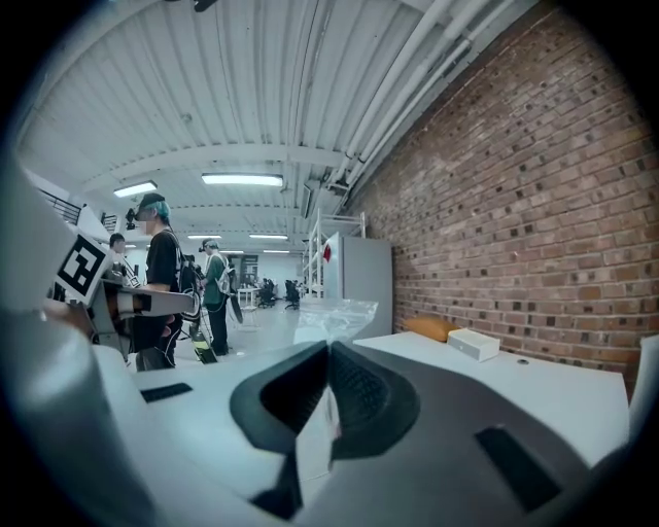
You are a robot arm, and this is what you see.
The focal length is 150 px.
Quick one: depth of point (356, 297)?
125.2 cm
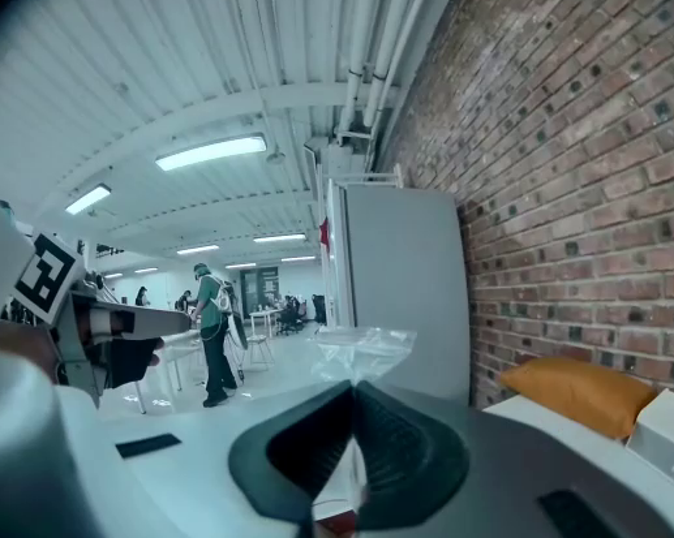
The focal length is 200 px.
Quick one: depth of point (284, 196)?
334.3 cm
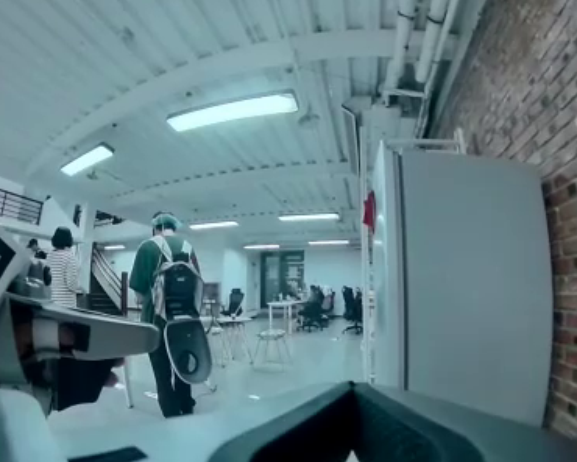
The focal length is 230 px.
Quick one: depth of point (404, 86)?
153.7 cm
